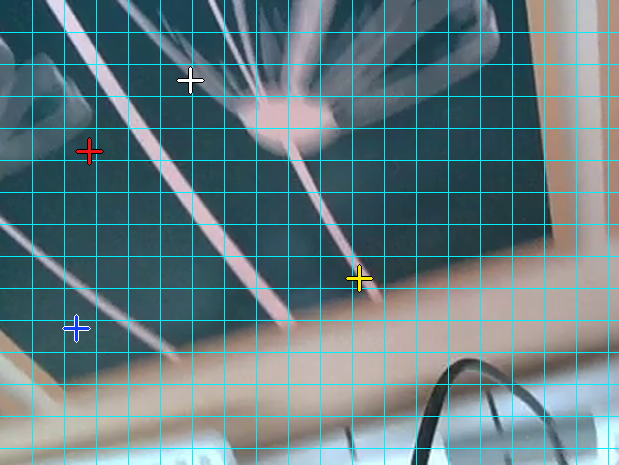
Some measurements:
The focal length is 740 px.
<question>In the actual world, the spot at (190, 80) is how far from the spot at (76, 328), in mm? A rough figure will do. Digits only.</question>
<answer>173</answer>
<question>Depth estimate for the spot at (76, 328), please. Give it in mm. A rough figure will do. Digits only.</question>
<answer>424</answer>
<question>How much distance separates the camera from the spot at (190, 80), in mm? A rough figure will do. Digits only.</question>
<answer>324</answer>
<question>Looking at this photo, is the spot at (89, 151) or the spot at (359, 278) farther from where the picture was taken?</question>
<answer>spot at (359, 278)</answer>
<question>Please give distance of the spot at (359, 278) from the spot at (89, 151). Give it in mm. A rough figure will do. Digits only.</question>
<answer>159</answer>
